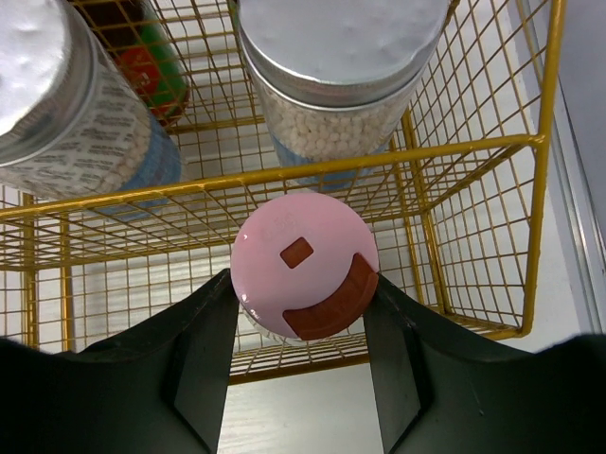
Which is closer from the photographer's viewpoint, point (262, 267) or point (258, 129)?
point (262, 267)

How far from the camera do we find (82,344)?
256 mm

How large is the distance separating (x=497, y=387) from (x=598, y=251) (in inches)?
13.07

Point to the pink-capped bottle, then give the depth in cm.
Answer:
(302, 260), 11.7 cm

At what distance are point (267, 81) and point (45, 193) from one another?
8.6cm

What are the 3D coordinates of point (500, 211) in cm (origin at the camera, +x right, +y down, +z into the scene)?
(15.1, -1.1, 27.8)

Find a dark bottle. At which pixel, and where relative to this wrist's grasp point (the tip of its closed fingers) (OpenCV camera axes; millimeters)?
(143,57), offset (-75, -101, 28)

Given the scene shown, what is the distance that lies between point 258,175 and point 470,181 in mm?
105

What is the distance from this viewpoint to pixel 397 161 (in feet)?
0.399

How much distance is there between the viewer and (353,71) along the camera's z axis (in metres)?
0.094

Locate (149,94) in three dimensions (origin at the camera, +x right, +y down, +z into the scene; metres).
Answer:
(-0.081, -0.071, 0.199)

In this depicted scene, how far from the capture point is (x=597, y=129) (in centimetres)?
30.6

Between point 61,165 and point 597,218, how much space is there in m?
0.374

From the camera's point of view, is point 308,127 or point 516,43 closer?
point 308,127

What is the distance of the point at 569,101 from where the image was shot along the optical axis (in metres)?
0.329

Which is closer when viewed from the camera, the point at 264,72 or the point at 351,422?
the point at 264,72

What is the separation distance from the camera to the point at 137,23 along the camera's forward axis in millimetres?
158

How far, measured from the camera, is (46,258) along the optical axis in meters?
0.233

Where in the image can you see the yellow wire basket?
(454, 148)

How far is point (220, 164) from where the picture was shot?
10.74 inches
